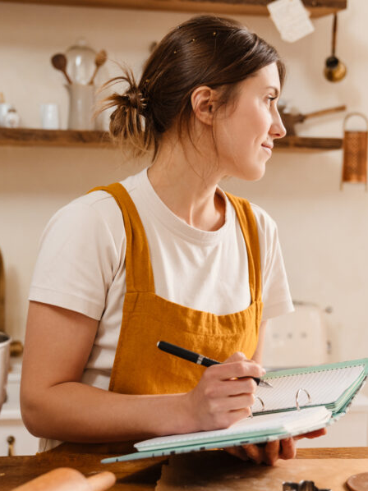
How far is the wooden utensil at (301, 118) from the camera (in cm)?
260.9
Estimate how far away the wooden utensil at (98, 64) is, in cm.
244.3
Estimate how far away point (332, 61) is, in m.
2.670
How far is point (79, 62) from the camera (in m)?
2.482
